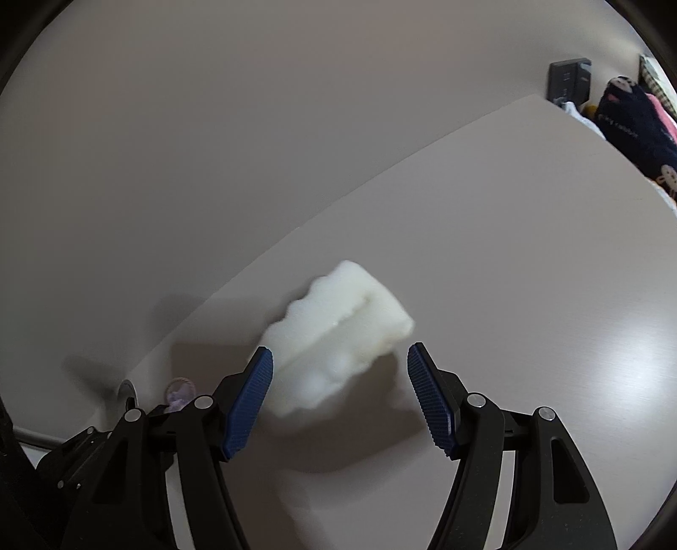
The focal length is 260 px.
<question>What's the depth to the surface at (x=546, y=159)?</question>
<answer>Approximately 13.8 centimetres.</answer>
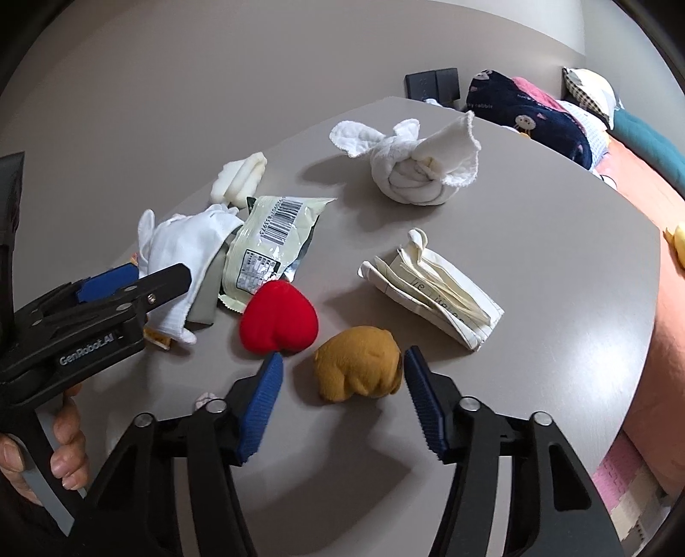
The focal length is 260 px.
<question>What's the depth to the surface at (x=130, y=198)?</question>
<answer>Approximately 26.1 centimetres.</answer>
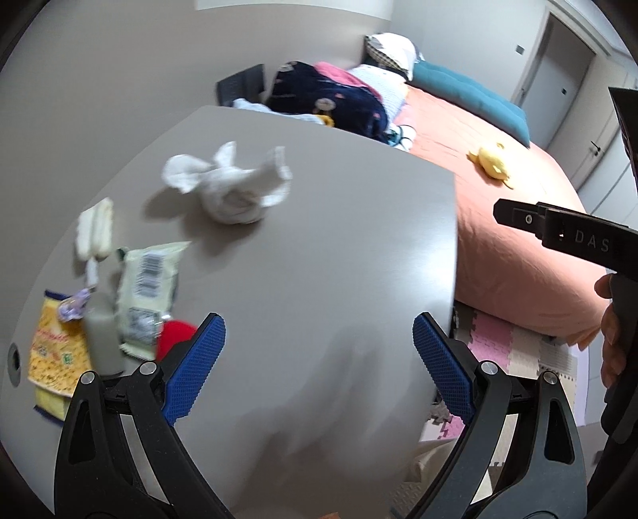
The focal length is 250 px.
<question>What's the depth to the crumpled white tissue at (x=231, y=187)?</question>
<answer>Approximately 20.8 centimetres.</answer>
